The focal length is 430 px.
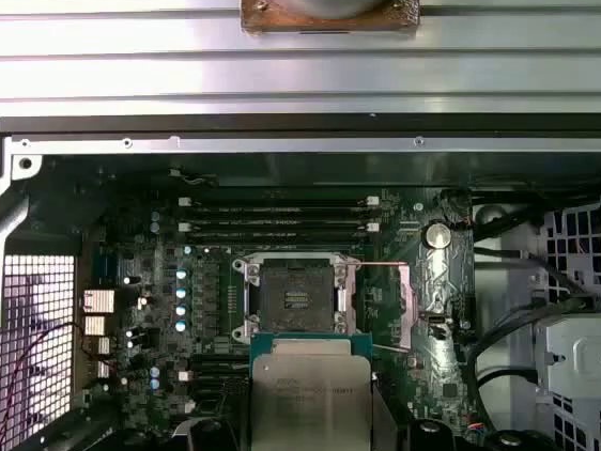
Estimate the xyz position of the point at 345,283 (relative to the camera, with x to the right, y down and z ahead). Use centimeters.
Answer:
(3.5, 4.6, 33.5)

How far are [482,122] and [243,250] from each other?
0.673ft

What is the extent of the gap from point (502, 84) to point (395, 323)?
8.87 inches

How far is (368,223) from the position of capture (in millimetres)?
330

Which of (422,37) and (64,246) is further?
(422,37)

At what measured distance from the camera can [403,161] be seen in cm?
27.2

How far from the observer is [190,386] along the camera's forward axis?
327 mm

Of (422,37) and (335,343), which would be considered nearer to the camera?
(335,343)

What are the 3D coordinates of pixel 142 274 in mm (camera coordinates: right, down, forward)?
(-128, 40, 340)

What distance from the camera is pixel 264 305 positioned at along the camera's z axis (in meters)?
0.34

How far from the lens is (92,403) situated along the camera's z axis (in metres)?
0.31

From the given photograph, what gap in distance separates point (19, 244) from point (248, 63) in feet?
0.77

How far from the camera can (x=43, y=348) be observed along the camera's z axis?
26.5 centimetres

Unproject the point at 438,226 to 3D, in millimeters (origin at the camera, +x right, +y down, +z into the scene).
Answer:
(110, 1, 343)

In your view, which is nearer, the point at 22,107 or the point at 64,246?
the point at 64,246

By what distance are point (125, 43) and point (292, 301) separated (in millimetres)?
270

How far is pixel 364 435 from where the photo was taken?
0.15 metres

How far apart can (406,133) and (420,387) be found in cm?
22.5

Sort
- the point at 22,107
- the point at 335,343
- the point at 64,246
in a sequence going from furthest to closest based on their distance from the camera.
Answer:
1. the point at 22,107
2. the point at 64,246
3. the point at 335,343

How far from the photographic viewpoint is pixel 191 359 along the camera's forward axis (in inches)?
13.06

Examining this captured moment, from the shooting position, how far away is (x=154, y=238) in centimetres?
34.2

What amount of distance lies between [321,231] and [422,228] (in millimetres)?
82

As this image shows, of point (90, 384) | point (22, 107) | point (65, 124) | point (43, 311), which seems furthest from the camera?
point (22, 107)
